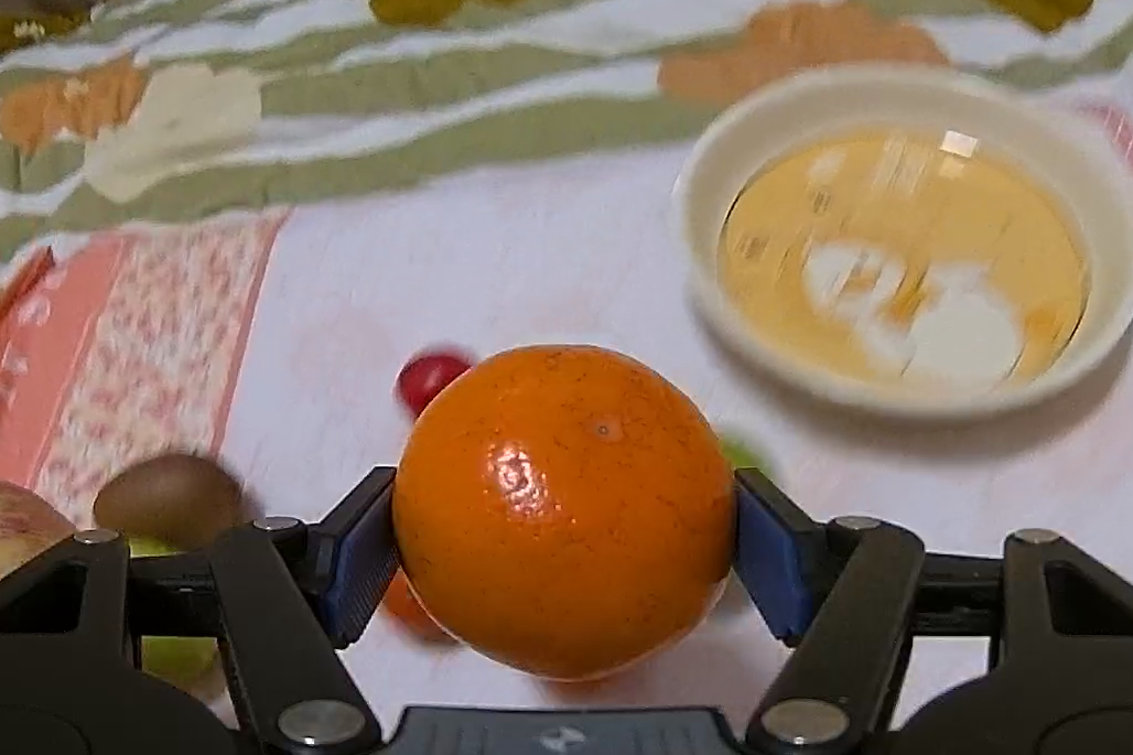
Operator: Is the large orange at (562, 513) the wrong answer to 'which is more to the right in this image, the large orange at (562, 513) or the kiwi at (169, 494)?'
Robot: no
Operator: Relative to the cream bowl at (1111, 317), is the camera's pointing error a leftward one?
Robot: yes
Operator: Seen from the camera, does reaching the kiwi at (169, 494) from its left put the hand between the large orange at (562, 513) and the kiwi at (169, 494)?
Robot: no
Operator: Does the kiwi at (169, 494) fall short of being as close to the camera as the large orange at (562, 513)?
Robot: yes
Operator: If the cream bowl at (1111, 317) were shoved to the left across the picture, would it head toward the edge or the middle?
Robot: the middle
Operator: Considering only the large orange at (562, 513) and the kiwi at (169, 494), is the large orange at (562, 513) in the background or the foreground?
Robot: the foreground
